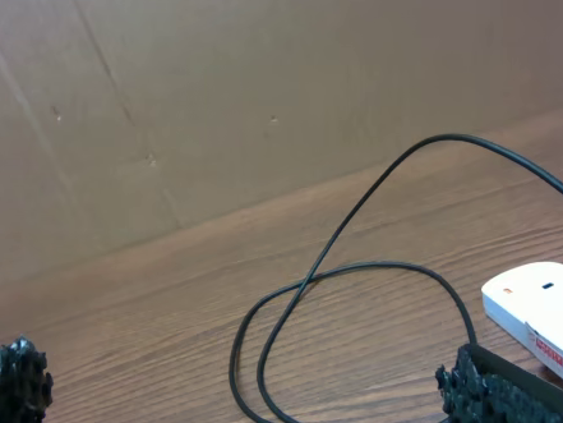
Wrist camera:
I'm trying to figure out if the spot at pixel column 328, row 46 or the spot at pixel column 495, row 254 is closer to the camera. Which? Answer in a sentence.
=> The spot at pixel column 495, row 254 sits closer.
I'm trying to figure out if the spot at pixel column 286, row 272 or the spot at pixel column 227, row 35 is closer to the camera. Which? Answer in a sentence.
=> The spot at pixel column 286, row 272 sits closer.
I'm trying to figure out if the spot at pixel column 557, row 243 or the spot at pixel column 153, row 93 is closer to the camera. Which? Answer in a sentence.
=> The spot at pixel column 557, row 243 sits closer.
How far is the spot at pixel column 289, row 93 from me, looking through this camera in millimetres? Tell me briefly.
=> Roughly 577 mm from the viewpoint.
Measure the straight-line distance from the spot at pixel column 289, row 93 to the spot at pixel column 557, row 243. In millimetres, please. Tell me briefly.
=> Approximately 362 mm.
